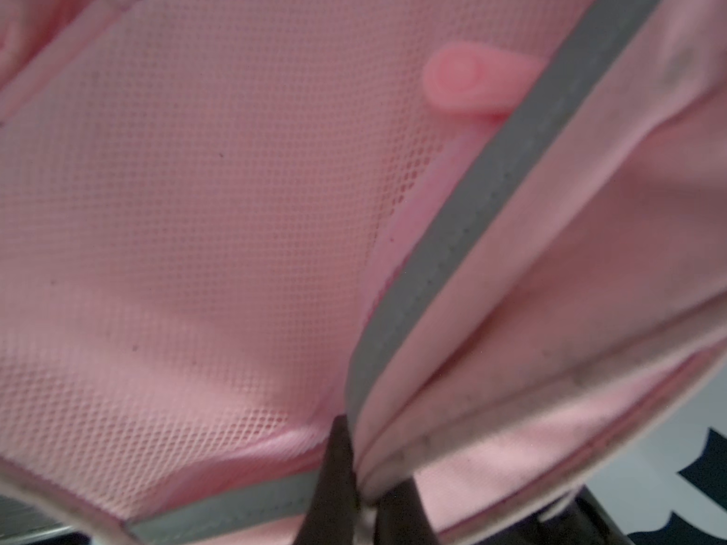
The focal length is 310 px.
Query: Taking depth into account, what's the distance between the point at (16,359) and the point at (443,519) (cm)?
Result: Around 14.5 centimetres.
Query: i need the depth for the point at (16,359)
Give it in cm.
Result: Around 8.2 centimetres.
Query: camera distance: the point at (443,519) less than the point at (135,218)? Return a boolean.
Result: False
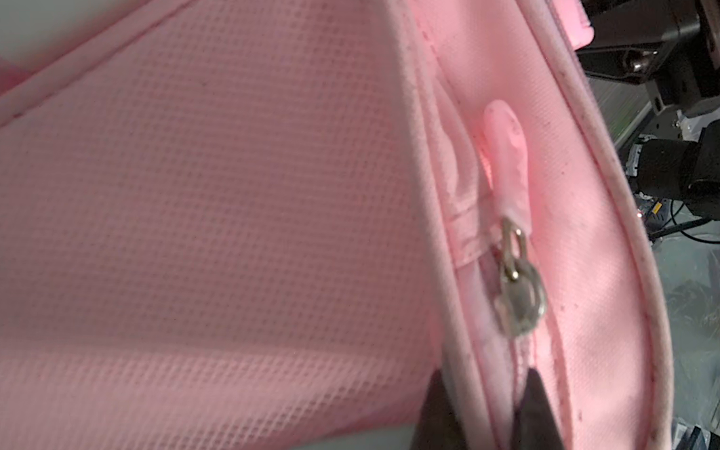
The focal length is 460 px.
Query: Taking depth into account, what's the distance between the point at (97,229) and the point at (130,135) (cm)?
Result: Around 2.2 centimetres.
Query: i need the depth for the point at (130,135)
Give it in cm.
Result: Around 11.6 centimetres.
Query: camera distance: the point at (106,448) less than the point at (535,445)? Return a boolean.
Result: False
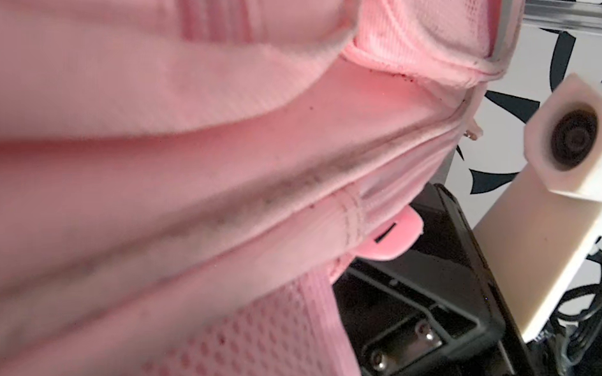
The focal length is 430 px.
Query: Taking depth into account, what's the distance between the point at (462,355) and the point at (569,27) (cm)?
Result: Around 76.9 centimetres.
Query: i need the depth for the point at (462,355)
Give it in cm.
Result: Around 15.2 centimetres.
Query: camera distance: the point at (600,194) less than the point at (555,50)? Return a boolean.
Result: True
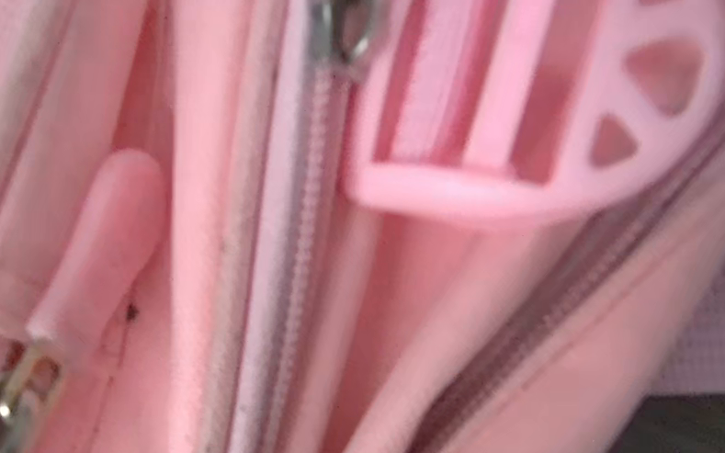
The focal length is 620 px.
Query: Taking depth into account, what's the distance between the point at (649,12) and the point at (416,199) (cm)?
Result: Around 2.8 centimetres.
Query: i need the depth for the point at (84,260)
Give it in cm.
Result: Around 8.0 centimetres.
